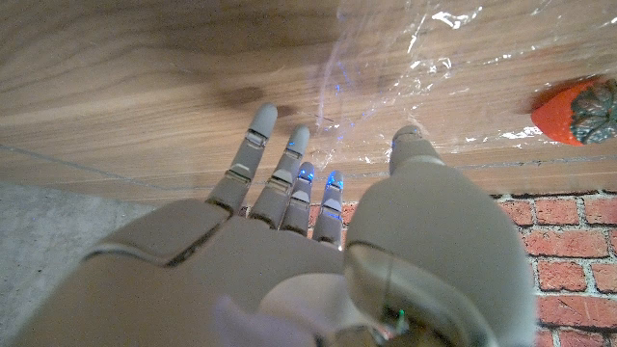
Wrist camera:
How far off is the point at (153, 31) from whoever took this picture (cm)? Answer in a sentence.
The camera is separated from the point at (153, 31) by 11.5 cm.

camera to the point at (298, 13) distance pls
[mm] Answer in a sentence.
In camera coordinates, the point at (298, 13) has a depth of 107 mm.

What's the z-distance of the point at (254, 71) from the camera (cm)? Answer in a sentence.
In this image, the depth of the point at (254, 71) is roughly 14.3 cm.

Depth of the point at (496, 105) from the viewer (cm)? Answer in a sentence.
The distance between the lens and the point at (496, 105) is 18.3 cm.

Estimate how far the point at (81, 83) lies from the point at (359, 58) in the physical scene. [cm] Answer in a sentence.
The segment joining the point at (359, 58) and the point at (81, 83) has a length of 19.3 cm.

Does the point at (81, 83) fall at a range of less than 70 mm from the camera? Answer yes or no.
No.

